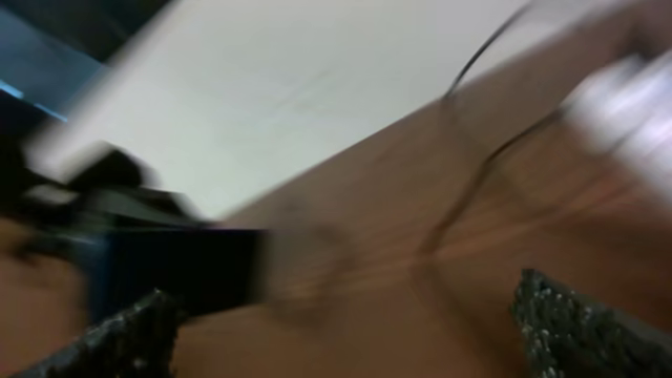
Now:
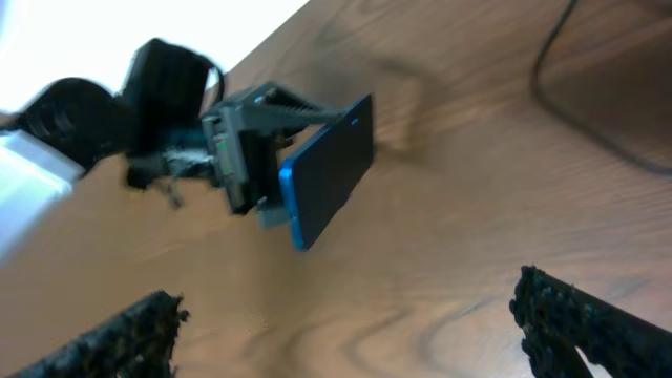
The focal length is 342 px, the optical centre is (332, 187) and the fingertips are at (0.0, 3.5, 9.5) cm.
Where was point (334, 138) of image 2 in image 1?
[181, 238]
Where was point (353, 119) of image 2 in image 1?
[218, 235]
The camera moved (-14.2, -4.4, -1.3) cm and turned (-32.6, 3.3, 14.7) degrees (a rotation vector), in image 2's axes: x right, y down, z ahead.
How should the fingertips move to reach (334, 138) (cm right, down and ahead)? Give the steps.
Match in image 1: (181, 238)
Lens distortion: small
With the camera's turn undone = (181, 238) rotated by (32.6, -3.3, -14.7) degrees = (141, 80)
Shift in x = 141 - 334 = -193 px
Pixels from centre = 141 - 332 = -191 px
Depth = (focal length * move right - pixels from centre * move ahead) / shift = (342 * (-14.2) - (-191) * (-1.3)) / (-193) = (-4856.4 - 248.3) / (-193) = -5104.7 / (-193) = 26.4 cm
Right of the camera = (x - centre x) * depth / focal length = (334 - 332) * 26.4 / 342 = 0.2 cm
Down from the camera = (y - centre y) * depth / focal length = (138 - 187) * 26.4 / 342 = -3.8 cm
Offset = (right, down, depth) - fingertips = (0.2, -3.8, 26.4) - (0.0, 3.5, 9.5) = (0.2, -7.3, 16.9) cm
Would the fingertips close on that exact spot? no
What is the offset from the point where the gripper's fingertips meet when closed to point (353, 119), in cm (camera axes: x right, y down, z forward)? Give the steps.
Match in image 1: (218, 235)
Lens distortion: small
With the camera's turn undone = (218, 235) rotated by (32.6, -3.3, -14.7) degrees = (178, 66)
Shift in x = 178 - 353 = -175 px
Pixels from centre = 178 - 332 = -154 px
Depth = (focal length * move right - pixels from centre * move ahead) / shift = (342 * (-14.2) - (-154) * (-1.3)) / (-175) = (-4856.4 - 200.2) / (-175) = -5056.6 / (-175) = 28.9 cm
Right of the camera = (x - centre x) * depth / focal length = (353 - 332) * 28.9 / 342 = 1.8 cm
Down from the camera = (y - centre y) * depth / focal length = (119 - 187) * 28.9 / 342 = -5.7 cm
Offset = (right, down, depth) - fingertips = (1.8, -5.7, 28.9) - (0.0, 3.5, 9.5) = (1.8, -9.2, 19.4) cm
Would the fingertips close on that exact spot? no
